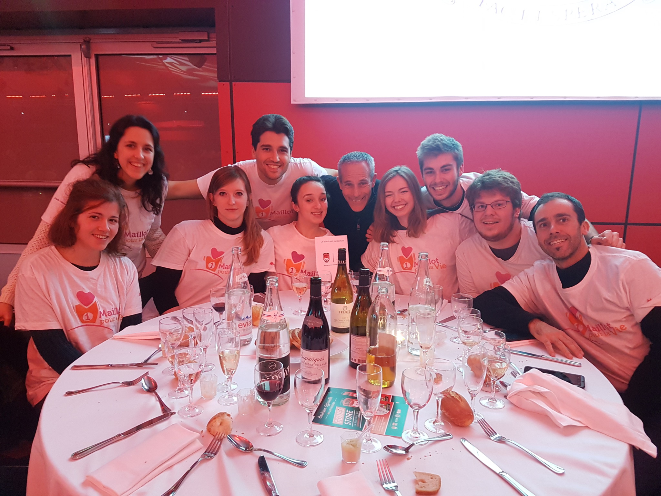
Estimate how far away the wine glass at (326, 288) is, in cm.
206.3
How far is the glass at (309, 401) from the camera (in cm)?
111.2
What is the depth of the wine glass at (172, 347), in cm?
132.5
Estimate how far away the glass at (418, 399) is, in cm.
111.8
